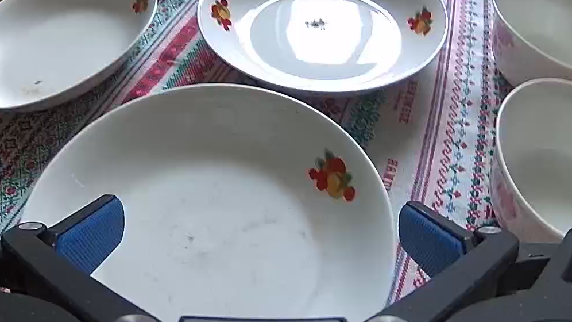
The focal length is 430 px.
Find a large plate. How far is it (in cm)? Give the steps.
Pixel: (310, 15)
Endpoints: (197, 11), (447, 24)
Apparent size = √((447 − 197)² + (24 − 11)²) = 250 px
Real size ≈ 17.8 cm
Distance = focal length × real size / apparent size = 430 × 17.8 / 250 = 30.6 cm
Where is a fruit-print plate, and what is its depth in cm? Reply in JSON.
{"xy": [256, 210], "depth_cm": 21.9}
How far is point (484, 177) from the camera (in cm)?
22.8
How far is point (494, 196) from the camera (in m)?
0.192
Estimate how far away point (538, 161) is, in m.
0.216
